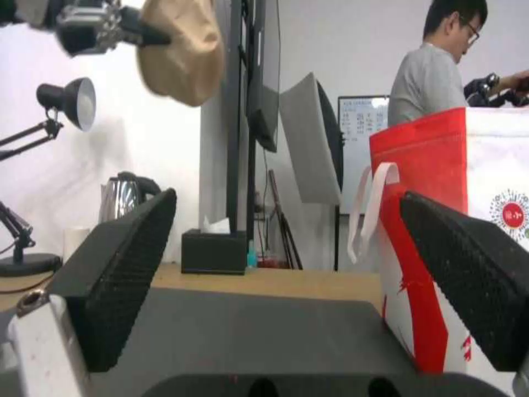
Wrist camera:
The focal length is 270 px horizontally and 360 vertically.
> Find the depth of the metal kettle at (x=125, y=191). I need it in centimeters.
85.6
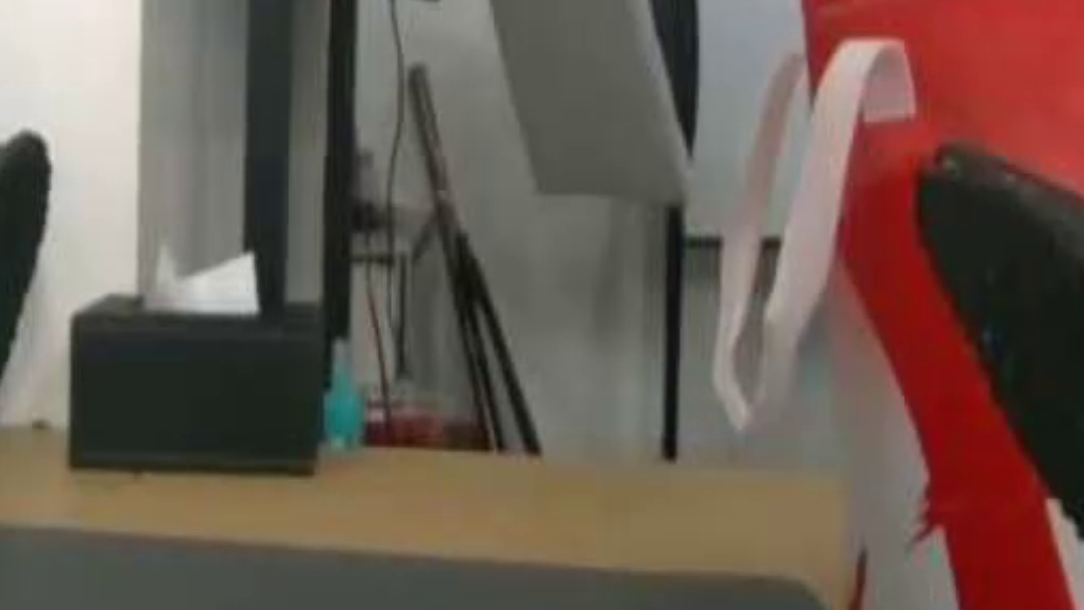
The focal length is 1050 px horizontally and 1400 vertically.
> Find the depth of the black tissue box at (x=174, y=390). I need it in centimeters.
84.8
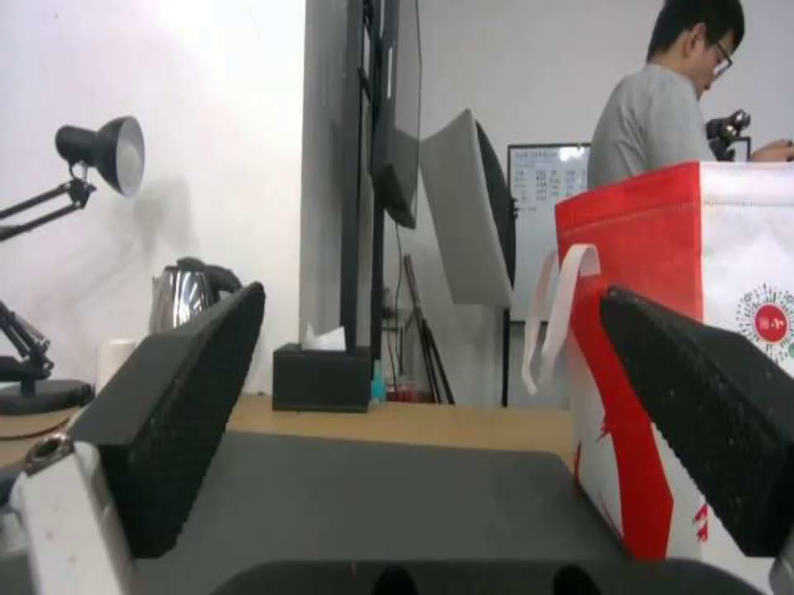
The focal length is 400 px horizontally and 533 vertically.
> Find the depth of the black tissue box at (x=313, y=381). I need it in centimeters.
84.8
